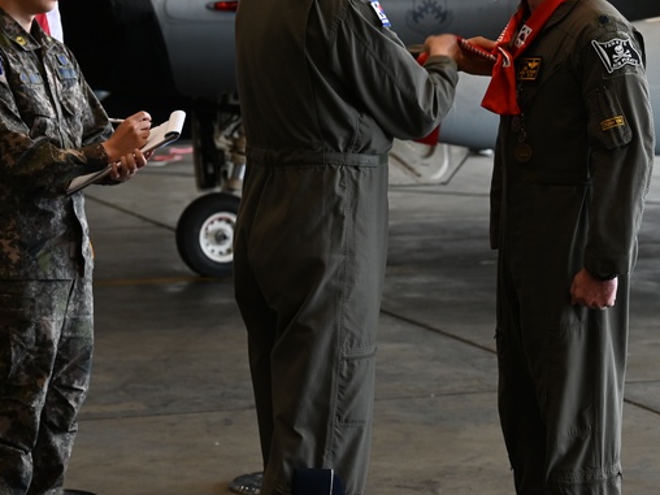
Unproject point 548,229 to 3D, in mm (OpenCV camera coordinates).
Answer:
(519, -42, 3454)

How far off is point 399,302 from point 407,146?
110 cm

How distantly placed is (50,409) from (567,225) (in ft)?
4.66

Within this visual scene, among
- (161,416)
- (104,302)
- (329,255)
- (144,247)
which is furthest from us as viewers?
(144,247)

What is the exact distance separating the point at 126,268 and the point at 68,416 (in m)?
5.42

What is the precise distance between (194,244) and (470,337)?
85.0 inches

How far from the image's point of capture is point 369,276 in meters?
3.17

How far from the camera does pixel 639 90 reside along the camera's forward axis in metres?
3.35

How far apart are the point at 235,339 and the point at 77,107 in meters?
3.15

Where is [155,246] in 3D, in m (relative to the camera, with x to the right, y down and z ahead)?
(-1.20, -0.01, 10.19)

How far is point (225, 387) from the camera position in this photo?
19.7ft

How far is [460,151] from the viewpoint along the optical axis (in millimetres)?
8723

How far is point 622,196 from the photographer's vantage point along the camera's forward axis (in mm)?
3291

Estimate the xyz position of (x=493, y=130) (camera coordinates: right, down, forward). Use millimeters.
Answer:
(842, -604, 7525)

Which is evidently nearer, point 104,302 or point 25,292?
point 25,292

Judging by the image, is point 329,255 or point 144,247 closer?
point 329,255

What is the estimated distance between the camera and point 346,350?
10.3ft

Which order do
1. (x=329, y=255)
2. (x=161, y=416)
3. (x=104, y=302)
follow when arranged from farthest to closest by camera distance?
(x=104, y=302) → (x=161, y=416) → (x=329, y=255)

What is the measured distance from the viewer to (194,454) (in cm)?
504

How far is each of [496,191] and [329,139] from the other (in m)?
0.73

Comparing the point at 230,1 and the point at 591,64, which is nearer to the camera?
the point at 591,64

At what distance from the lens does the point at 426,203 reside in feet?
41.2

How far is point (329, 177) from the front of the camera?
311cm
